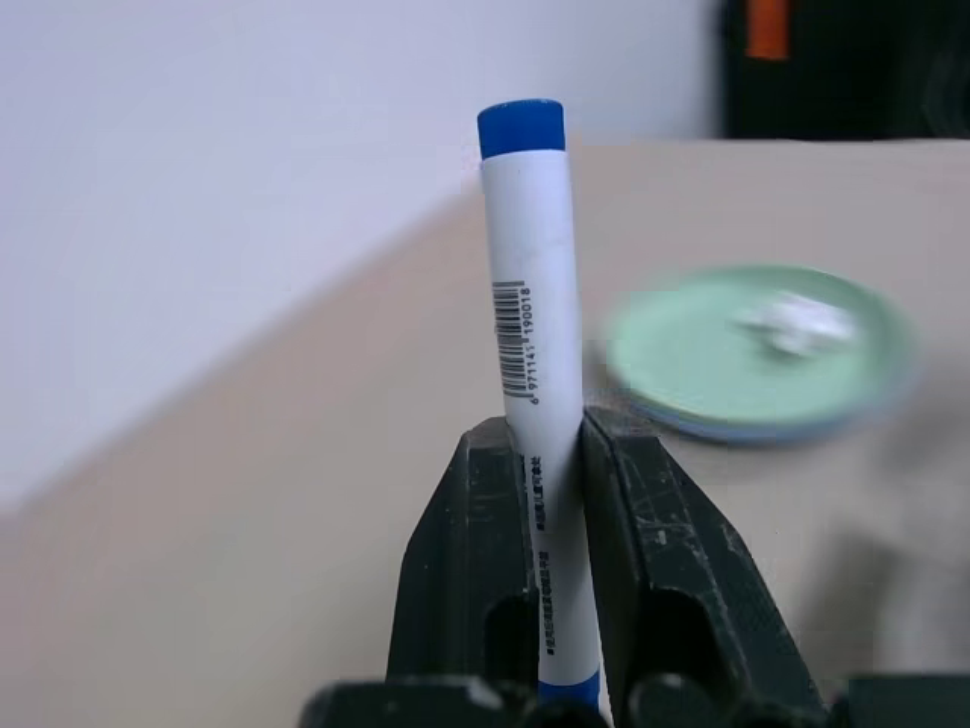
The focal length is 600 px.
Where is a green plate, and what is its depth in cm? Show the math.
Position in the image: (702, 370)
Opposite edges: (607, 349), (913, 349)
Size in pixels = 913 − 607 = 306 px
Actual size ≈ 19.3 cm
Depth = focal length × actual size / size in pixels = 600 × 19.3 / 306 = 37.8 cm
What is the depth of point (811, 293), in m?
0.440
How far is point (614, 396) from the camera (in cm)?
41.9
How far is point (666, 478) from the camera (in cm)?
7.4
